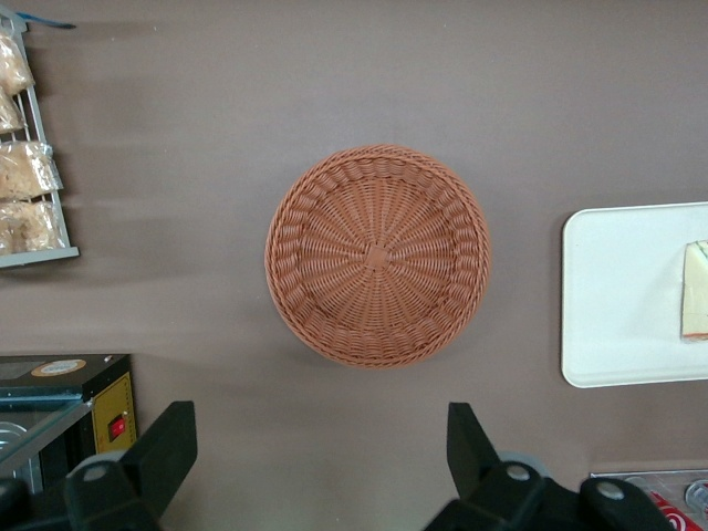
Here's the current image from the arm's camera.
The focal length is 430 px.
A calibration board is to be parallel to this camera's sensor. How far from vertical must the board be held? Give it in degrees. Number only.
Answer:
83
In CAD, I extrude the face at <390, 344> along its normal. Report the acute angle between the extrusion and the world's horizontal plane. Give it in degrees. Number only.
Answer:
42
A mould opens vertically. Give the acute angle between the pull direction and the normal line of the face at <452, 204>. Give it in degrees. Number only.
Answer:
57
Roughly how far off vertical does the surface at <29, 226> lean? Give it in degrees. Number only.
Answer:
83
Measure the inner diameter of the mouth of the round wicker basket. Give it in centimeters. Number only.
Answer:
28
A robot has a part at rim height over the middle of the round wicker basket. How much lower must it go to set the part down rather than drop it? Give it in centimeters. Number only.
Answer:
5
